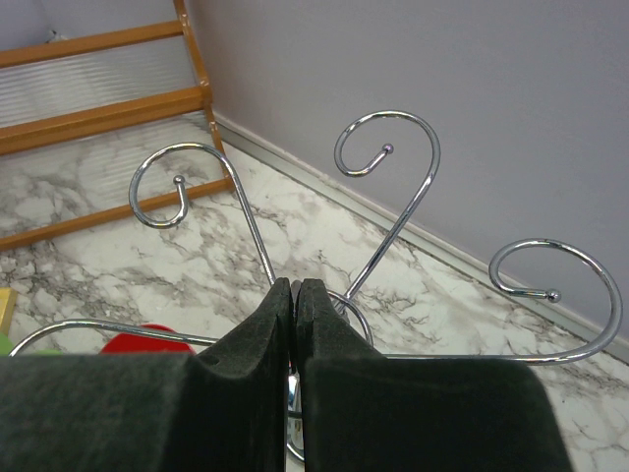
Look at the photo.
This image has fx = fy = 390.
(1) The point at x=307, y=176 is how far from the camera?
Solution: ~609 mm
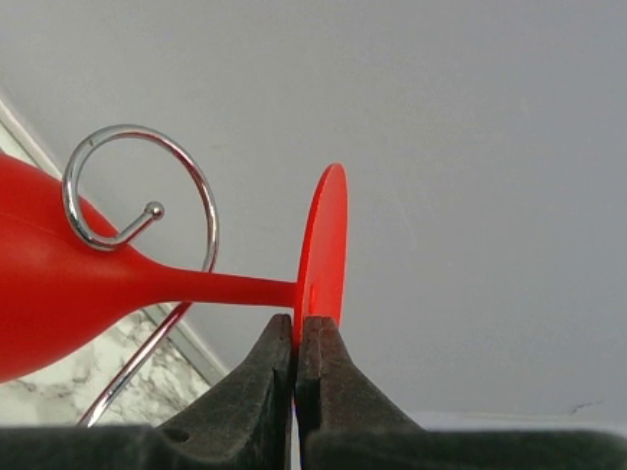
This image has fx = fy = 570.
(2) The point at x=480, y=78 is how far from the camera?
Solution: ~356 mm
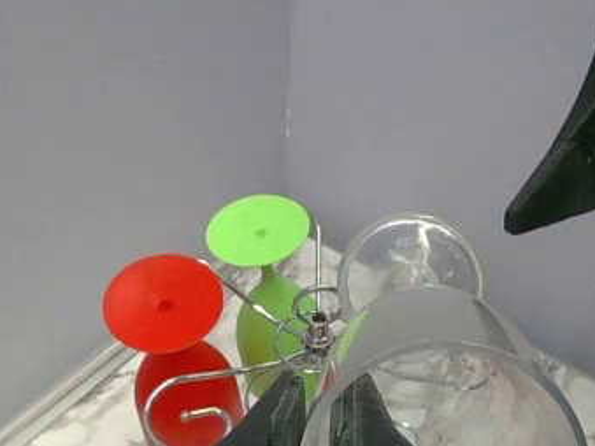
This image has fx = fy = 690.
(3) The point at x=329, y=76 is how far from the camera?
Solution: ~927 mm
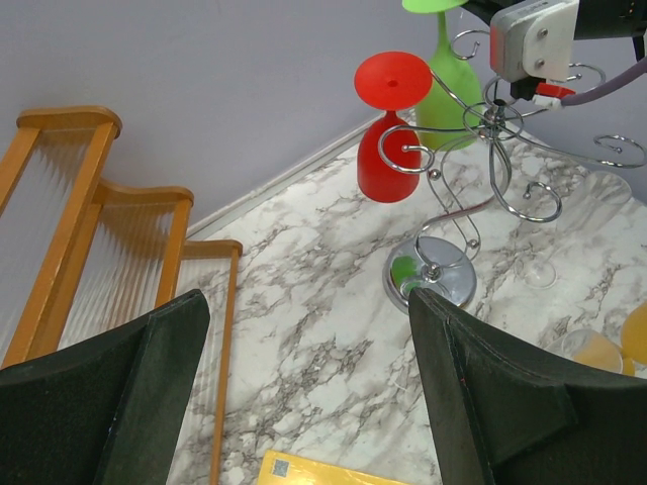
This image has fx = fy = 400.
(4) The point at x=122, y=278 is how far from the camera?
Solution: ~642 mm
